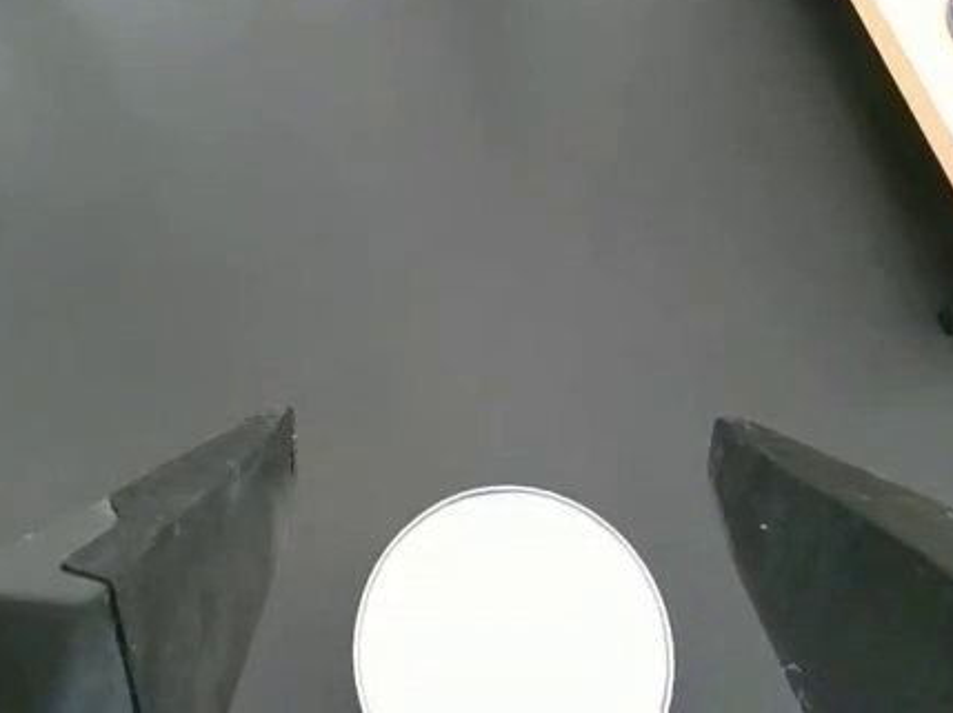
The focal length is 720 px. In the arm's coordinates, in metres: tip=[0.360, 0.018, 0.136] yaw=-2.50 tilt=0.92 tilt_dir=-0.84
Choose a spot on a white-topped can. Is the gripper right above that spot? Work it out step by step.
White-topped can: at (505, 603)
Spot straight below the gripper: (524, 585)
Error right in the image ≈ -0.006 m
Error up in the image ≈ -0.004 m
Image right, in the arm's axes = (cos(yaw), sin(yaw)) = (cos(-2.50), sin(-2.50)) = (-0.801, -0.598)
Image up, in the arm's axes = (-sin(yaw), cos(yaw)) = (0.598, -0.801)
Move = error right * image right + error up * image up = -0.006 * (-0.801, -0.598) + (-0.004) * (0.598, -0.801) = (0.002, 0.007) m
New position = tip + move = (0.360, 0.018) + (0.002, 0.007) = (0.362, 0.025) m
Distance to move = sqrt(0.002^2 + 0.007^2) = 0.007 m
Lined up (within 0.02 m)? 0.007 < 0.02, so yes
